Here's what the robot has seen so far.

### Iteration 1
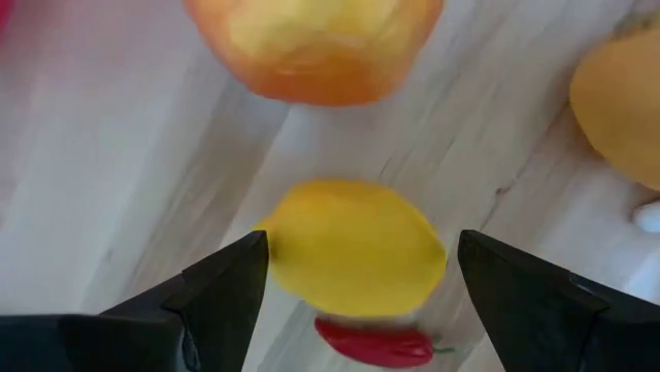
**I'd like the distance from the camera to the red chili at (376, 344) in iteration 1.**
15.3 centimetres


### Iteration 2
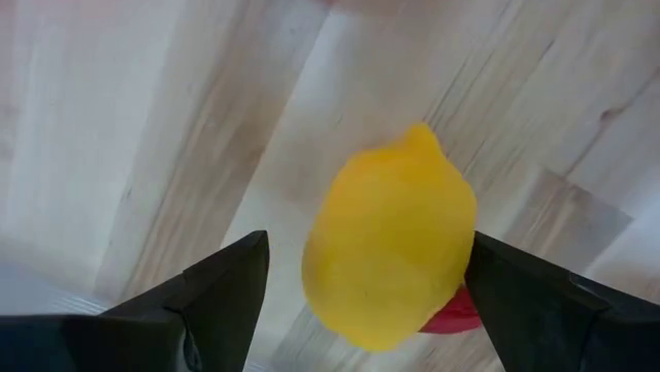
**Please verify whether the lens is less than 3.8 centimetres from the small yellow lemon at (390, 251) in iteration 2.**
No


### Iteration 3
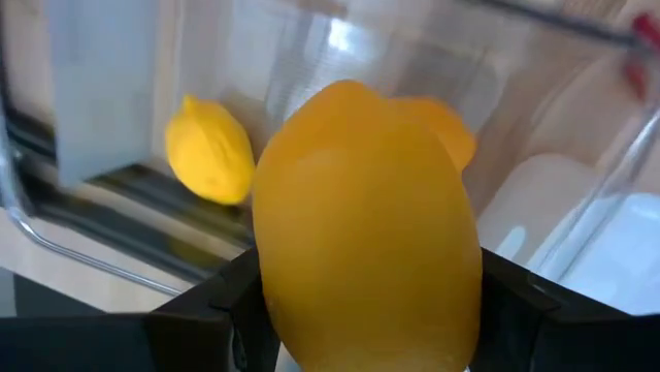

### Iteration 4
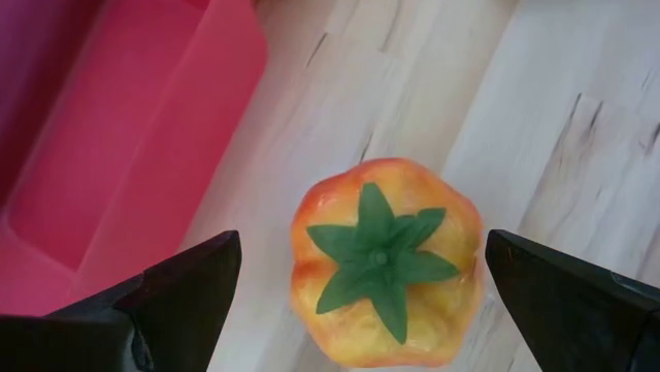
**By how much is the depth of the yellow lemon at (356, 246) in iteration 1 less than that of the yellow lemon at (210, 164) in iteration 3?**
9.1 centimetres

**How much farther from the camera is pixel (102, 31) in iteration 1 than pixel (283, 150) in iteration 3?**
5.8 centimetres

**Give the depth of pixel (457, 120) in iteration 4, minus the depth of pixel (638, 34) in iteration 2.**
6.6 centimetres

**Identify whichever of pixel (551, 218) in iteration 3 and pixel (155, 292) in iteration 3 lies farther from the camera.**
Pixel (155, 292) in iteration 3

